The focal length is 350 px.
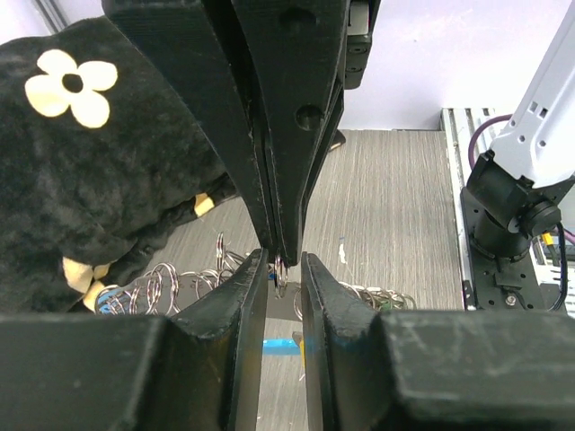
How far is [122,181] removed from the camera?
0.440 meters

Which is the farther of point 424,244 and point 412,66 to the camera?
point 412,66

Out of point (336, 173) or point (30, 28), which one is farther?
point (30, 28)

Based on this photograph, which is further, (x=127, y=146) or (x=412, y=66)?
(x=412, y=66)

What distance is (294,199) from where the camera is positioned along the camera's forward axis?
0.128 metres

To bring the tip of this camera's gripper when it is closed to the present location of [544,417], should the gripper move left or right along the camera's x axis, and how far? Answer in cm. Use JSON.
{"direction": "right", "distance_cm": 2.4}

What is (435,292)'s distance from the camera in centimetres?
43.3

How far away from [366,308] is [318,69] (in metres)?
0.060

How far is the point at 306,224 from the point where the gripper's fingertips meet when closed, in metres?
0.383

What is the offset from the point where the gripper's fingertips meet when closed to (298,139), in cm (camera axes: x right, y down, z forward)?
(0.6, -4.1, -4.1)

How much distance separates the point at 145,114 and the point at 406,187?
39.0cm

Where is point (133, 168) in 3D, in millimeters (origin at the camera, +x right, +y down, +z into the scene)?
(-195, -62, 444)

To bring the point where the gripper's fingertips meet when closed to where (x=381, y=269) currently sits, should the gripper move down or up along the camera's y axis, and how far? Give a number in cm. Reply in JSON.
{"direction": "down", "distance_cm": 5.3}

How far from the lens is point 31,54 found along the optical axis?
0.407m

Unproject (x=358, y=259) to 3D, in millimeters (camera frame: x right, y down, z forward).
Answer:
(95, 57, 479)

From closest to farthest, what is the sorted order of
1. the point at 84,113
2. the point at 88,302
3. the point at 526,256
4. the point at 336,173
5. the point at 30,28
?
1. the point at 84,113
2. the point at 526,256
3. the point at 88,302
4. the point at 336,173
5. the point at 30,28

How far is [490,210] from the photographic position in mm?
380

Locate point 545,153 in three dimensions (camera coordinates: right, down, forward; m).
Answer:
(0.228, -0.056, 0.307)

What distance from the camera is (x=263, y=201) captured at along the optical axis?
5.11 inches

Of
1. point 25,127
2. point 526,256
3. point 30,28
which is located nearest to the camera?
point 25,127

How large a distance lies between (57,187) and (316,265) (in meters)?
0.383

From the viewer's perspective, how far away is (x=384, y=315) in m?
0.036

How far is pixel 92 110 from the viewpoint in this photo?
41.4 cm

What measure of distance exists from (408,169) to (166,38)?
549 millimetres

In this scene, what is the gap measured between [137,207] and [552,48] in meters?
0.474

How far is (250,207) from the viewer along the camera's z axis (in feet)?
0.439

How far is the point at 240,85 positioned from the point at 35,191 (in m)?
0.391
